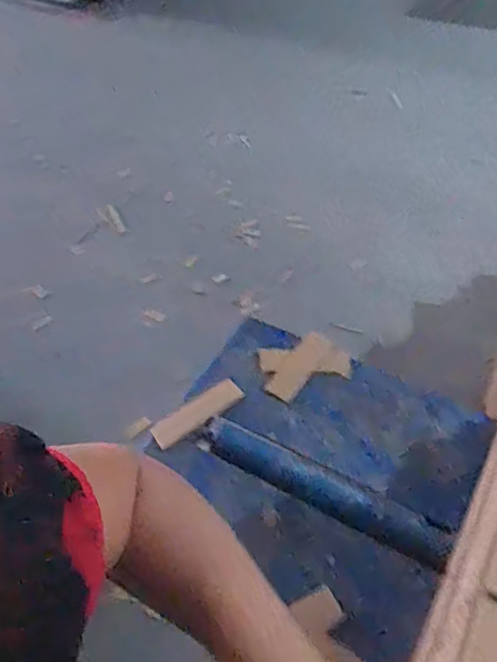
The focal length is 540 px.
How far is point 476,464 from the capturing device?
2.052 ft

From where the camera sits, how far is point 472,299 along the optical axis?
1.94 m

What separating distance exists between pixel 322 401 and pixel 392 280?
149.1 centimetres

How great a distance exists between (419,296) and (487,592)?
1755 mm

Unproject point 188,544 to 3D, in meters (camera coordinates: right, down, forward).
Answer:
(-0.038, 0.135, 0.340)

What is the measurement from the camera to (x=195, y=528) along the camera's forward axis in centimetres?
34.7

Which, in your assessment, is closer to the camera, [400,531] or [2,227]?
[2,227]

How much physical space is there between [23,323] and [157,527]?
14.93 inches

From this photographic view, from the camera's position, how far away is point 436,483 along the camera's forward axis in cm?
61.8

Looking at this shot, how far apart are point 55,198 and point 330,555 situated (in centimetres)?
45.3

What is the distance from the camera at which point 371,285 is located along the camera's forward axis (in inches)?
84.70

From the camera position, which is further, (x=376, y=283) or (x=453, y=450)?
(x=376, y=283)

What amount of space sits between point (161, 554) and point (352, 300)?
1.82 m

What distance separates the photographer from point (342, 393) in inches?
28.43

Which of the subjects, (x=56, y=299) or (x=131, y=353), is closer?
(x=56, y=299)

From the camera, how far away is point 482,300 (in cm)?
190.8

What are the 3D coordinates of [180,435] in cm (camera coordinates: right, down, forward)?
(-8.7, 13.4, 69.7)

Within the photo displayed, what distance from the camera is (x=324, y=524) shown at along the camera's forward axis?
0.61 metres

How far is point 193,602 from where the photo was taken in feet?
1.06

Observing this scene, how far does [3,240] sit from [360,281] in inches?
69.98

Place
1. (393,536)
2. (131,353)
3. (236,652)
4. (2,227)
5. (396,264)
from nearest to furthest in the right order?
(236,652) → (2,227) → (393,536) → (131,353) → (396,264)

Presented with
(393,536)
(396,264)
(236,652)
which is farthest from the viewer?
(396,264)

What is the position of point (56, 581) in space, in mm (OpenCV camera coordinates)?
(-80, 105, 226)
